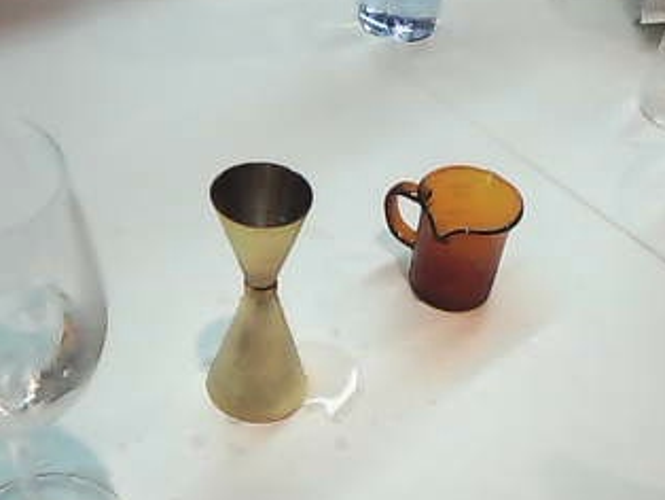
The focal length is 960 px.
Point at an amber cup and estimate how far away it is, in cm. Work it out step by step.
Position in the image: (469, 206)
Endpoints: (440, 170), (484, 301)
Apparent span = √((484 − 440)² + (301 − 170)²) = 138 px
True span ≈ 7.7 cm
Depth = focal length × true span / apparent span = 960 × 7.7 / 138 = 53.6 cm
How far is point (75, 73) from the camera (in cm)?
65.2
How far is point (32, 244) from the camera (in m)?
0.278
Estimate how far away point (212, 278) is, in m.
0.543
